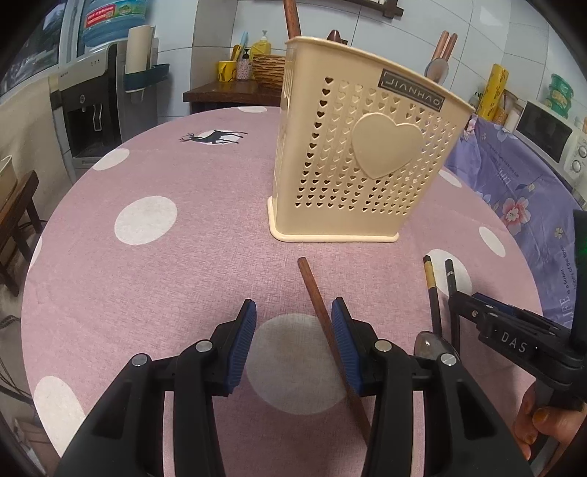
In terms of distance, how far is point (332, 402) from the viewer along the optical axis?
11.1cm

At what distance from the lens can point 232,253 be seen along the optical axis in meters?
0.174

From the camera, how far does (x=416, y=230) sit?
9.36 inches

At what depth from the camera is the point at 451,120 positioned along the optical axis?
11.3cm

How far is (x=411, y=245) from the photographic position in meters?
0.218

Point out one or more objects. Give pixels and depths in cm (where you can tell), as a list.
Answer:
- round table [147, 276]: 14.5 cm
- cream utensil holder [361, 162]: 14.0 cm
- brown wooden stick [330, 341]
- metal spoon bowl [429, 344]: 13.7 cm
- water dispenser [92, 110]

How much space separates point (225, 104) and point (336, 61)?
0.743m

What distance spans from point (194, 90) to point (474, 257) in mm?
915

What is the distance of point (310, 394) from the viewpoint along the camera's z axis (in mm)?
113

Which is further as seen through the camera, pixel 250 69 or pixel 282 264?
pixel 250 69

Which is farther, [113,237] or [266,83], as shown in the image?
[266,83]

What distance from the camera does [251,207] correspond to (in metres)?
0.215

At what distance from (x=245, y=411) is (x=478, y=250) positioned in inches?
13.24

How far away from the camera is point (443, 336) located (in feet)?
0.488

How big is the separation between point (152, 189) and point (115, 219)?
0.190 ft

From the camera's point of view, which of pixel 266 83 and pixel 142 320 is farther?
pixel 266 83

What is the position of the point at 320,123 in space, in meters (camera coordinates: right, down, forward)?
(0.015, -0.072, 0.117)

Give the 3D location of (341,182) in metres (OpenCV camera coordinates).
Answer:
(0.035, -0.046, 0.157)
